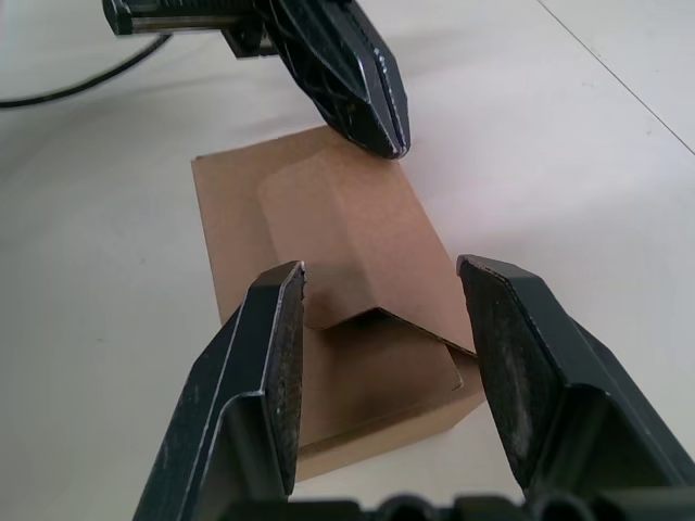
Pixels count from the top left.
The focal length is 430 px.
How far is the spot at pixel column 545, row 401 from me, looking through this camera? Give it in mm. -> 63 millimetres
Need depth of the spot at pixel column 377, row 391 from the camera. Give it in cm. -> 9.9 centimetres
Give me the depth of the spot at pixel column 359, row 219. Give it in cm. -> 11.6 centimetres
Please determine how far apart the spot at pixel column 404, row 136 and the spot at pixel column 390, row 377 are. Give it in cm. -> 6.7 centimetres
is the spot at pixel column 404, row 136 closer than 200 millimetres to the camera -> yes
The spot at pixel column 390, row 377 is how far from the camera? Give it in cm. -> 10.0 centimetres
